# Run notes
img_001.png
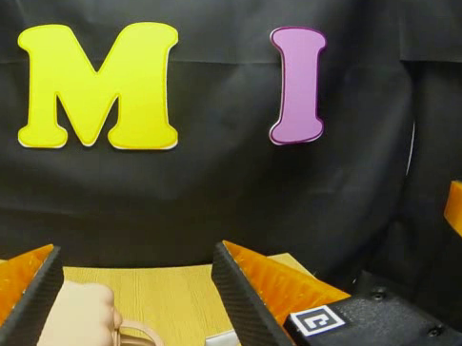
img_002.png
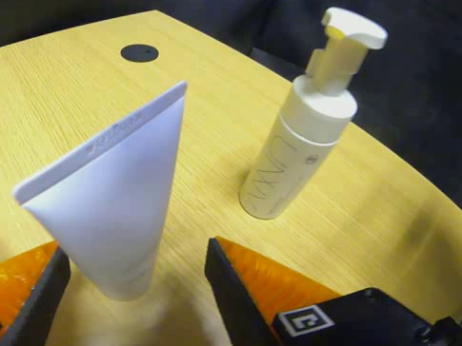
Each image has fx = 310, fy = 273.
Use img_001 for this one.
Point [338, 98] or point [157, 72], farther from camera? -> Point [338, 98].
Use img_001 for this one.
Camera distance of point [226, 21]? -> 58.0 cm.
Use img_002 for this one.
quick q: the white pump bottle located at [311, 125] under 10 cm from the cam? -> No.
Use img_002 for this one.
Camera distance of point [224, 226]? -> 24.3 cm.
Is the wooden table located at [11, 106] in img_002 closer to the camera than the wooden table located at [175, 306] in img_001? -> Yes.
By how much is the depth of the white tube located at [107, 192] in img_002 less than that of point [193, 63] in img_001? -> 50.7 cm.
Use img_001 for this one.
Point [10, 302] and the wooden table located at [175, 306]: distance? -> 53.9 cm.
